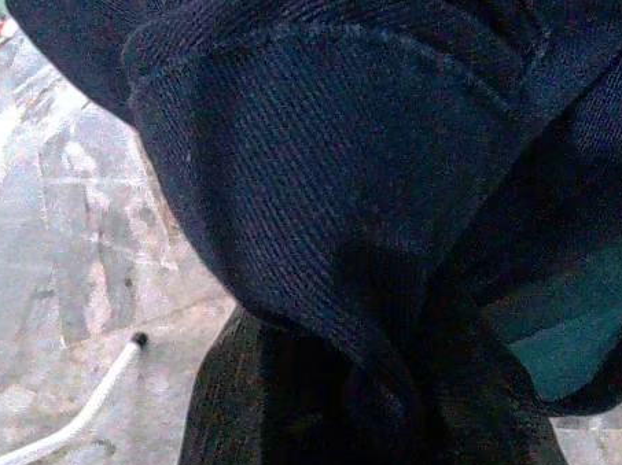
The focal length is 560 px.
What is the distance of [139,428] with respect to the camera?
1.001m

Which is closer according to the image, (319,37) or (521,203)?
(319,37)

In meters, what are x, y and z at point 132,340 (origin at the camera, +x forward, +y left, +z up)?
(1.066, 0.336, -0.204)

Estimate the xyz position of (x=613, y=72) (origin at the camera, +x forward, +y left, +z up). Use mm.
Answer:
(77, -42, 22)

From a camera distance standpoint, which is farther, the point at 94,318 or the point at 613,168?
the point at 94,318

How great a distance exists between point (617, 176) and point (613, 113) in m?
0.010

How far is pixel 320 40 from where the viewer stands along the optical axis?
5.5 cm

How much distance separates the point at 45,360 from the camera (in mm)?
1184

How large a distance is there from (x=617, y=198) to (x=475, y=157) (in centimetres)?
3.5

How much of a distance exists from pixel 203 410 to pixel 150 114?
1.34 inches

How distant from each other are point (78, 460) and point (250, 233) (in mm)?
1130

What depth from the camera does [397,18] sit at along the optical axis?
56mm

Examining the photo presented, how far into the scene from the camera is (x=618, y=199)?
3.40 inches

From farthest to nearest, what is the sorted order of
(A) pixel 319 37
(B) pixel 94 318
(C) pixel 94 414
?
(B) pixel 94 318
(C) pixel 94 414
(A) pixel 319 37

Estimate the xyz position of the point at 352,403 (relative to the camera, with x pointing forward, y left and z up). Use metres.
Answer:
(0.062, -0.005, -0.019)

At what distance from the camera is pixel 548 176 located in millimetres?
86

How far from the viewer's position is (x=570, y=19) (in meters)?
0.068

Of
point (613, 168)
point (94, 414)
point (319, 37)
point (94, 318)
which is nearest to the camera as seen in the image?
point (319, 37)

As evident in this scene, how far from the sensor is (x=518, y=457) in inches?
2.28

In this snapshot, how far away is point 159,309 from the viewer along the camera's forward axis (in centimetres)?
111.1

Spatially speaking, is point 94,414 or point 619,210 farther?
point 94,414

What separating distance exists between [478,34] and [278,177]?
2.7cm
